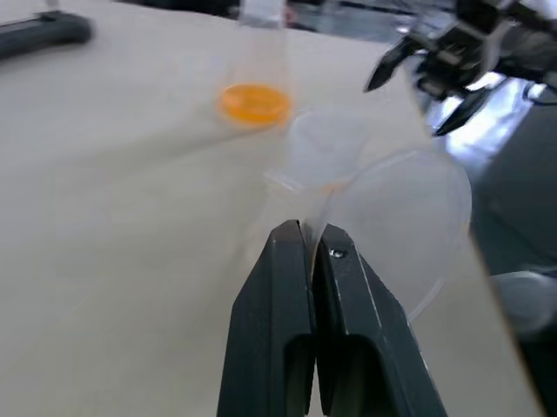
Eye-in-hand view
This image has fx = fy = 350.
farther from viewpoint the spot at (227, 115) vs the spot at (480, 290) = the spot at (227, 115)
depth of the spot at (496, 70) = 353 mm
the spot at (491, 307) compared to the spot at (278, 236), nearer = the spot at (278, 236)
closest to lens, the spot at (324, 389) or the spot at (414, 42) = the spot at (324, 389)
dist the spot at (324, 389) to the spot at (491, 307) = 265 mm
